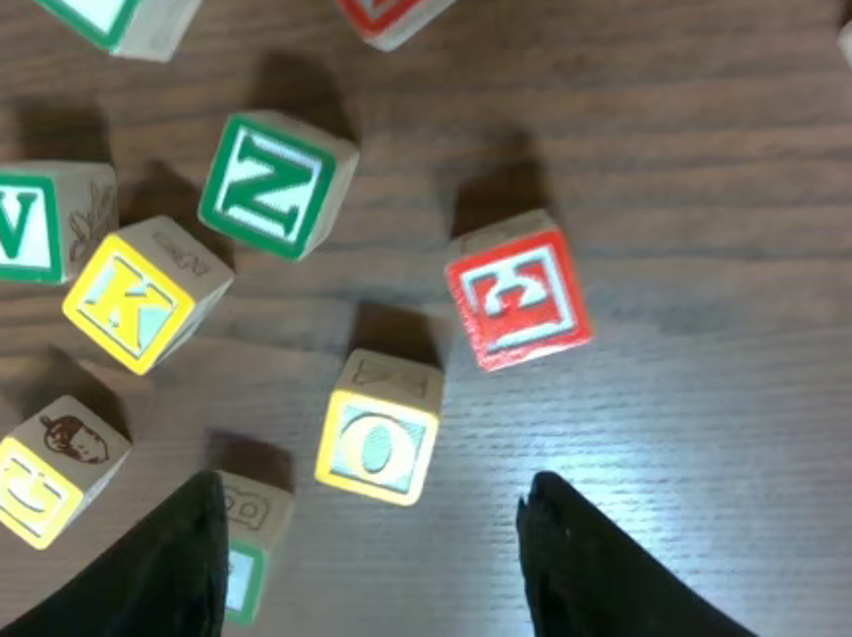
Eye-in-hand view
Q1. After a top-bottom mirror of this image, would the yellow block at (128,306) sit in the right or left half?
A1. Left

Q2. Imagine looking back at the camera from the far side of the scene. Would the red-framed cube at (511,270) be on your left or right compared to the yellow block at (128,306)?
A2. Left

